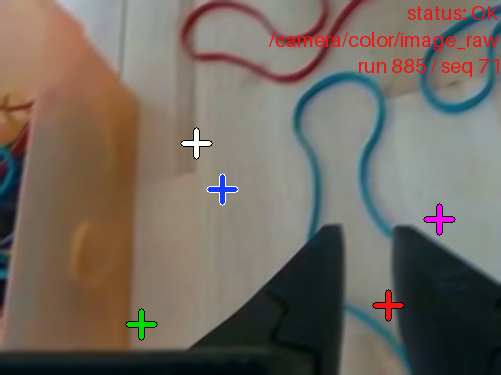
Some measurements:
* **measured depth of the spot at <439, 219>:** 18 cm
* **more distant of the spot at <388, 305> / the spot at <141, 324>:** the spot at <141, 324>
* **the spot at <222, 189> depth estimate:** 22 cm
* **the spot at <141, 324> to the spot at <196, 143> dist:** 8 cm
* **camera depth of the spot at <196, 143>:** 24 cm
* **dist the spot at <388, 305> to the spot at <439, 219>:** 4 cm
